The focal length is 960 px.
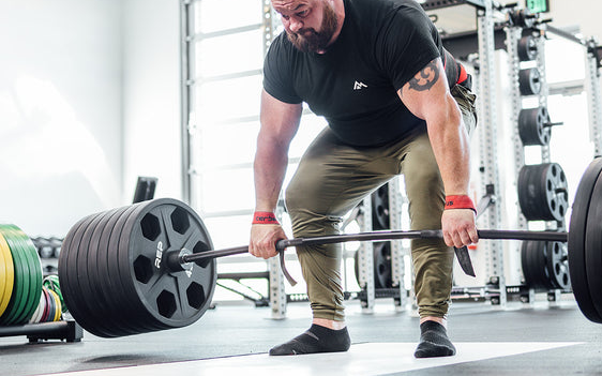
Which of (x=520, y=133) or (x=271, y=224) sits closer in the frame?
(x=271, y=224)

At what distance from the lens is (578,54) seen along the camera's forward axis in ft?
28.4

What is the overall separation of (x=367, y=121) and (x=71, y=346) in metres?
1.72

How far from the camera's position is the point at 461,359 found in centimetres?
222

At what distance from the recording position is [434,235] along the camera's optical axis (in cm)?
229

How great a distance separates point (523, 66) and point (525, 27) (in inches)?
13.3

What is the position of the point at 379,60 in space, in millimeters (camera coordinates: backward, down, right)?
(-2382, -318, 196)

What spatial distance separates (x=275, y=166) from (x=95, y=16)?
9.24 metres

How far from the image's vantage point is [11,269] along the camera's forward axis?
12.2 ft

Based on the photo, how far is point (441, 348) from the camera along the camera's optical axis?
90.3 inches

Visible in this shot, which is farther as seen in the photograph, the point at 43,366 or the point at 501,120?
the point at 501,120

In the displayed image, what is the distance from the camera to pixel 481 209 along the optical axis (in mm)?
2852

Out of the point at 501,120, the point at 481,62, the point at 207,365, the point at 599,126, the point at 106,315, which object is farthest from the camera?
the point at 501,120

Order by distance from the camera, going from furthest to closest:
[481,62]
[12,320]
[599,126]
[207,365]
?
[599,126] > [481,62] > [12,320] > [207,365]

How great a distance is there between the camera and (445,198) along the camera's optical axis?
7.74 feet

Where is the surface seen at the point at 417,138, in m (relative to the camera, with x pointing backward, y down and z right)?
(-2.51, -0.13, 0.30)

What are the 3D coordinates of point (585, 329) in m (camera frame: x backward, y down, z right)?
(-3.25, 0.48, 0.96)

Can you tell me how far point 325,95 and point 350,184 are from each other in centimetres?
28

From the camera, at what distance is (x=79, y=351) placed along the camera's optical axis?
3.28 m

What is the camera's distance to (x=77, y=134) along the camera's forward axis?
433 inches

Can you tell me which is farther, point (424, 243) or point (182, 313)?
point (182, 313)

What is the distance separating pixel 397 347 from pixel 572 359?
68 centimetres

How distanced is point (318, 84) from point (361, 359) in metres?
0.71
